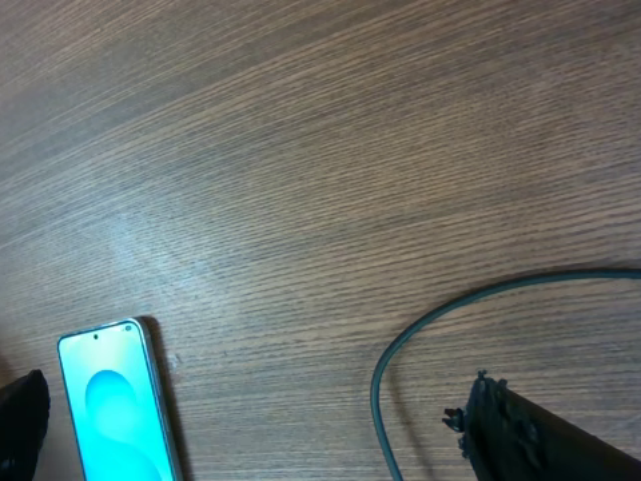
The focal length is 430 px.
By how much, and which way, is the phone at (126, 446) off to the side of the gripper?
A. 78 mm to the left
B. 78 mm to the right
A

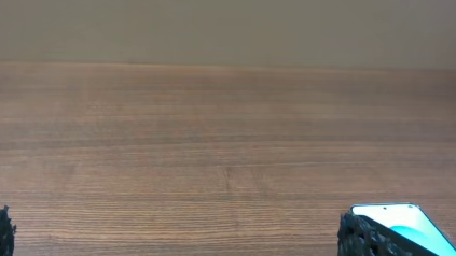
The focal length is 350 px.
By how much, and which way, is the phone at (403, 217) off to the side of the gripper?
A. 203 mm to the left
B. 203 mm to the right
B

